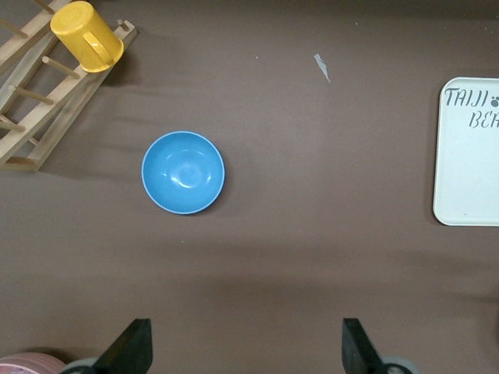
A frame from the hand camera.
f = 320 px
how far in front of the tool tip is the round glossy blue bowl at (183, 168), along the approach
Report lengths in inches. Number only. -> 15.9
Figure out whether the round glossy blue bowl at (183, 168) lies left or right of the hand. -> left
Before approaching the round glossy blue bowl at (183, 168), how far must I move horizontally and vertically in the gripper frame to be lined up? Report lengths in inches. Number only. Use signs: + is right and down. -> (-5.4, -3.5)
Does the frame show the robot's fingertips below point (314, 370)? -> no
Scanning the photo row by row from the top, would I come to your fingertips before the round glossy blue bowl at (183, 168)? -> no
